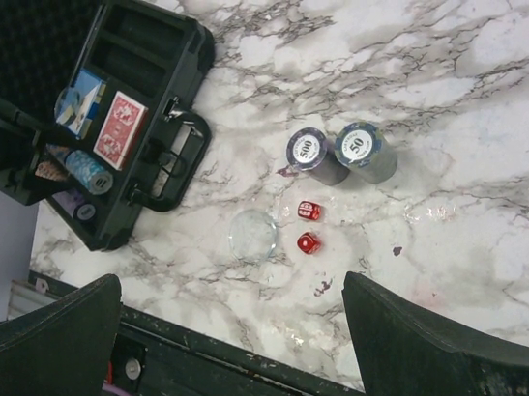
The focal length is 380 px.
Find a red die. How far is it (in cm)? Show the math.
Position in the image: (308, 210)
Edge pixels: (298, 207), (320, 214)
Size in the image = √((320 - 298)² + (214 - 207)²) = 23 px
Physical size ≈ 2.4 cm
Distance = focal length · physical size / size in the image = 380 · 2.4 / 23 = 39.7 cm
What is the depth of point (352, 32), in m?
0.398
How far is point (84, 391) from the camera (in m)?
0.115
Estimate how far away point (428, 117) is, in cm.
35.0
